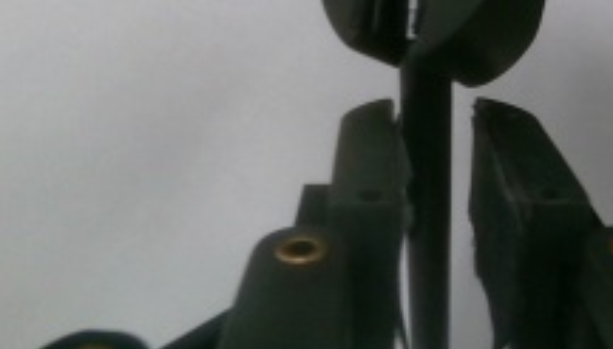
Question: Tell me the distance from the camera to the point at (268, 97).
1) 55 cm
2) 8 cm
3) 29 cm
4) 15 cm
Answer: 3)

Question: How much farther away does the point at (605, 58) sit than the point at (526, 205)?
1) 48 cm
2) 25 cm
Answer: 2)

Question: Give the depth of the point at (282, 32) relative to the camera.
1) 33 cm
2) 16 cm
3) 8 cm
Answer: 1)

